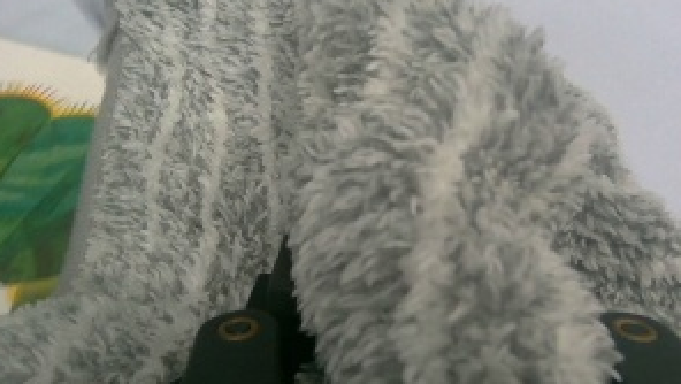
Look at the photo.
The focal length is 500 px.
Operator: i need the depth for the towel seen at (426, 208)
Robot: That's 7.7 centimeters.
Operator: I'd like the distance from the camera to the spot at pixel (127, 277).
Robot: Around 10.0 centimeters.
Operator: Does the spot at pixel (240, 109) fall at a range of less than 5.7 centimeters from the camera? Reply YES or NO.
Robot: NO
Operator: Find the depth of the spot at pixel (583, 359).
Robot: I'd say 6.4 centimeters.
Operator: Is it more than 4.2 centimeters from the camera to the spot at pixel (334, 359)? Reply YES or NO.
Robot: YES
